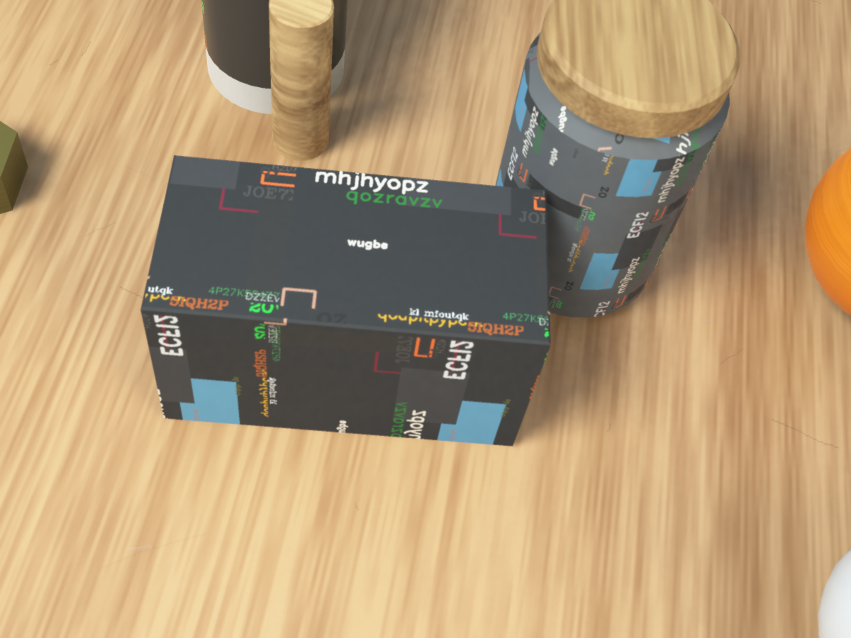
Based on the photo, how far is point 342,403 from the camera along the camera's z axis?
36.5cm

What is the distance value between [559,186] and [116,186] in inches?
7.13

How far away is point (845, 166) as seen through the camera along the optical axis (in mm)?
403

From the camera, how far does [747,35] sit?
51.8 centimetres

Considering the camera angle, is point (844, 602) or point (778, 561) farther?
point (778, 561)

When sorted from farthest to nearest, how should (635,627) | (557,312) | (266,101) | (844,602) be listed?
(266,101)
(557,312)
(635,627)
(844,602)

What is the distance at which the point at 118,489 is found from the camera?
0.364 meters

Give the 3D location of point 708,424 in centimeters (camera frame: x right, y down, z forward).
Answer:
(10.3, 3.8, 40.0)

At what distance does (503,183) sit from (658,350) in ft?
0.292

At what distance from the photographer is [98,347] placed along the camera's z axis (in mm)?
393

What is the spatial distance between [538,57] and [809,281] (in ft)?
0.547

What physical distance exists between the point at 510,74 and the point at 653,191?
6.11 inches

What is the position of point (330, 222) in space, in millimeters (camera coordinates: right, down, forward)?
(-30, -30, 345)

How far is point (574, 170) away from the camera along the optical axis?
34.9 cm

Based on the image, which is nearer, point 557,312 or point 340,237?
point 340,237

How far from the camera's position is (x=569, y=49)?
0.332m

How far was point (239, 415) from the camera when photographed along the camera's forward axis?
375mm
